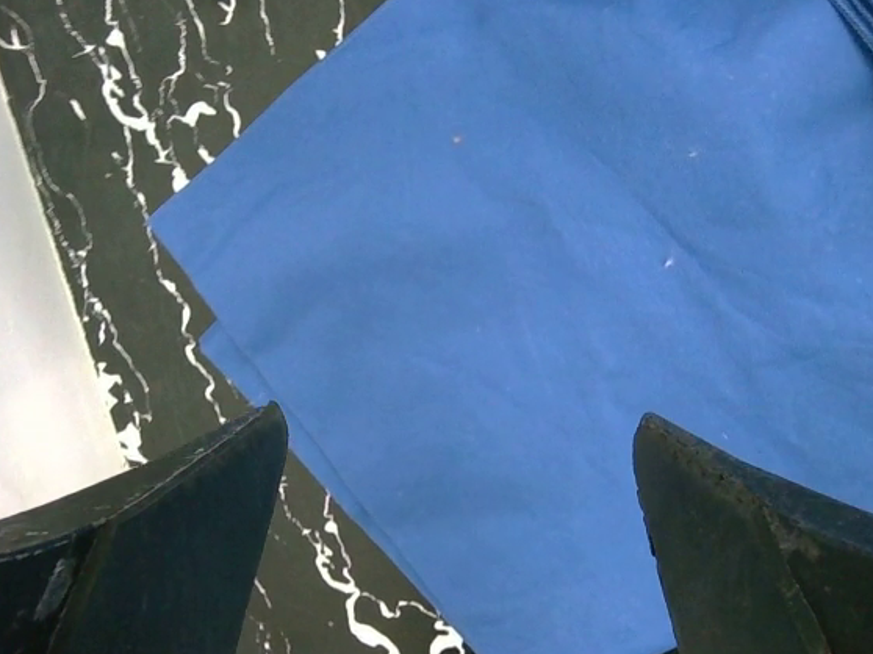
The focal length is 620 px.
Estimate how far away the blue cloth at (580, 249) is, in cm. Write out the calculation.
Real size ≈ 25.2 cm
Endpoints: (374, 14), (773, 469)
Apparent size = √((773 − 374)² + (469 − 14)²) = 605 px
Depth = focal length × real size ÷ apparent size = 620 × 25.2 ÷ 605 = 25.8 cm
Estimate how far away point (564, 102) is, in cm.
23.8
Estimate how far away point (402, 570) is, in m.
0.328
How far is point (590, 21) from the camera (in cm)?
22.4
